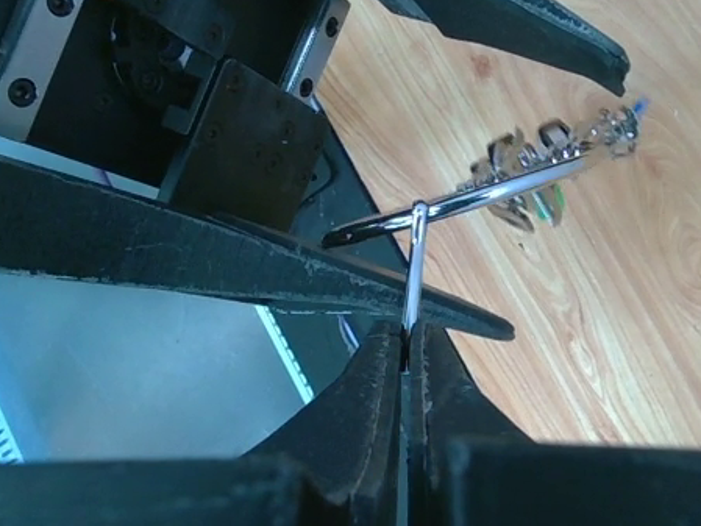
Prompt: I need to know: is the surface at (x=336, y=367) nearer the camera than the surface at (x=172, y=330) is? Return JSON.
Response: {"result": true}

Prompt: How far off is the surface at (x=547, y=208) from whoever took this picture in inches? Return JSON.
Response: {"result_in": 16.5}

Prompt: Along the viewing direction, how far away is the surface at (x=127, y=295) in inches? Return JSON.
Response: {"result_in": 23.7}

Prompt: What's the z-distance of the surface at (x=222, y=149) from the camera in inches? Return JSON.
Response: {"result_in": 6.9}

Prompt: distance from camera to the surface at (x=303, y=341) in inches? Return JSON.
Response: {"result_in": 20.4}

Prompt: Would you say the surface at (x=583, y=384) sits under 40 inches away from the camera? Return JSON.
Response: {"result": true}

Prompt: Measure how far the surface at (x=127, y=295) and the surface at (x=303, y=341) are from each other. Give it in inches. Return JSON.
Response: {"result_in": 7.2}

